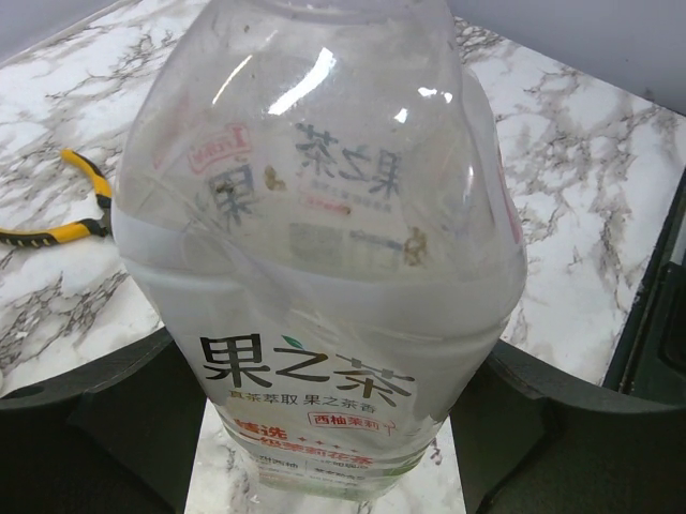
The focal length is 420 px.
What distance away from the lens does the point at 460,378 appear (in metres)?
0.096

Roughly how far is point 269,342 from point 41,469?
41 millimetres

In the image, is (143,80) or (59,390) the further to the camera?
(143,80)

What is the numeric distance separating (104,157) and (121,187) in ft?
1.382

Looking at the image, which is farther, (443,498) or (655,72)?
(655,72)

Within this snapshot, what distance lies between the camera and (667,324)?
1.215ft

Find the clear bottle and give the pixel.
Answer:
[323,246]

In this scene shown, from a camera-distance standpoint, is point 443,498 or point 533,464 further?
point 443,498

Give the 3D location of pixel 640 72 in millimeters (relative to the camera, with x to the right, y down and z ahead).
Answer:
(392, -254, 555)

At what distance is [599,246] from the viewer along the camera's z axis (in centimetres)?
41.2

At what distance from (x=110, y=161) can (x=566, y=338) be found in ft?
1.534

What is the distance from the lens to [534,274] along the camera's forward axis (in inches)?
15.40

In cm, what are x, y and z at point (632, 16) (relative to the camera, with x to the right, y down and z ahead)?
(35.7, -30.7, 51.9)

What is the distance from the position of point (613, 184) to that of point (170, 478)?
50.6cm

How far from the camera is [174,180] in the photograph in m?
0.073

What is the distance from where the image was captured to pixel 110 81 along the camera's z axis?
0.485 meters

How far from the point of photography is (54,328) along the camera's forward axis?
1.099ft

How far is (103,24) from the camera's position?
540 mm
